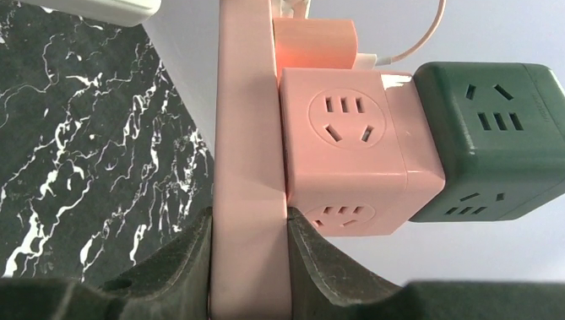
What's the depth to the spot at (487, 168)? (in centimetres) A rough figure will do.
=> about 14 centimeters
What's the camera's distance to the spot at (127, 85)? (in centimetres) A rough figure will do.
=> about 47 centimeters
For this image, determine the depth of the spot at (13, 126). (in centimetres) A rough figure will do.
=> about 28 centimeters
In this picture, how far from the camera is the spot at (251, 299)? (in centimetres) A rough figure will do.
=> about 11 centimeters
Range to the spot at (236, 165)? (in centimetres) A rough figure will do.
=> about 14 centimeters
